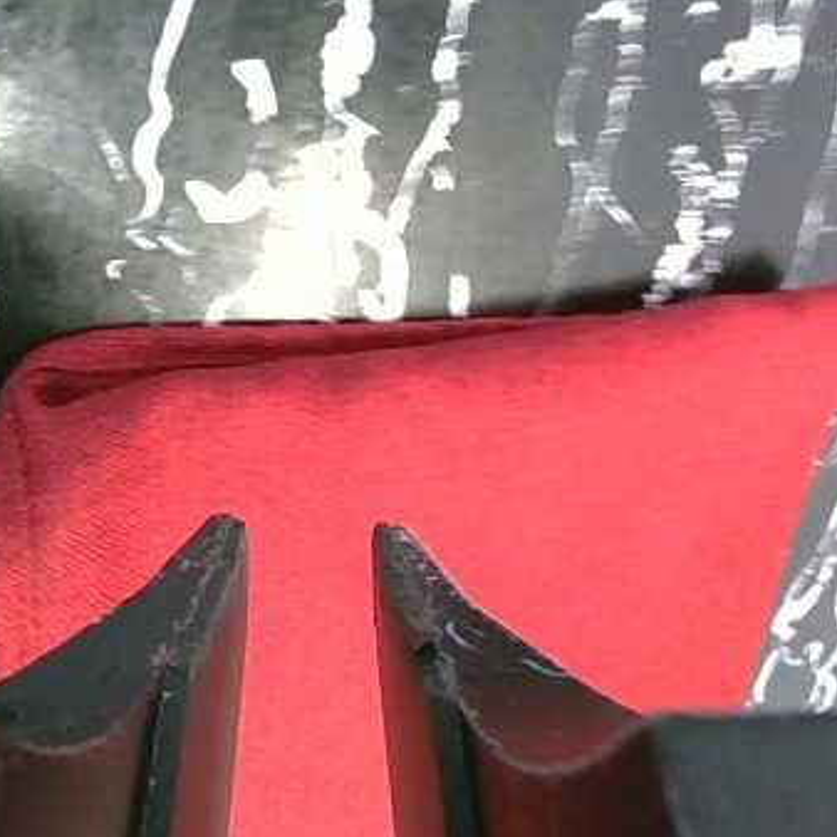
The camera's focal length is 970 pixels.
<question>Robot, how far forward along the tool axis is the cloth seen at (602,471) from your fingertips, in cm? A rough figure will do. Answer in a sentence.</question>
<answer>The cloth seen at (602,471) lies ahead of the gripper tips, along the gripper axis, by 7 centimetres.</answer>
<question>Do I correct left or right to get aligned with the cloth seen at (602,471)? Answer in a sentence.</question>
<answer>To reach the cloth seen at (602,471), the hand has to go right.</answer>
